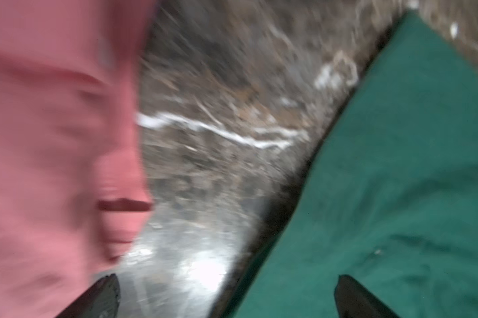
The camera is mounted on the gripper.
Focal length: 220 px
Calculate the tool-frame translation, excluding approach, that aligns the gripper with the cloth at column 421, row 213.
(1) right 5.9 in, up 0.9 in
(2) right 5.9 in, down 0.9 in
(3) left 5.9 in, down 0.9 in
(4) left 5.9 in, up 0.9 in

2

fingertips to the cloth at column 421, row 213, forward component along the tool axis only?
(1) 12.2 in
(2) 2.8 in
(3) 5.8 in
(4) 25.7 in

2

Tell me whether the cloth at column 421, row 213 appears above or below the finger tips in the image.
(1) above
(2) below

1

